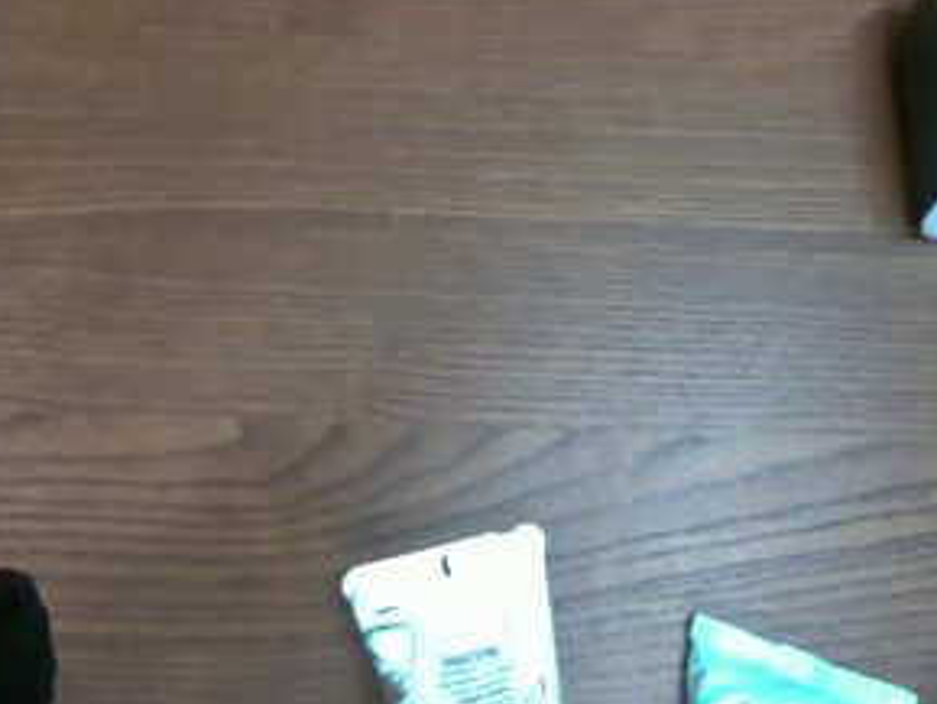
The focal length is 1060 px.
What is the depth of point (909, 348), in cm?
46.3
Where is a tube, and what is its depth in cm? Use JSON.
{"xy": [445, 601], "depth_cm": 38.4}
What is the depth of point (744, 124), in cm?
48.5
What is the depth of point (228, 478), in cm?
41.2
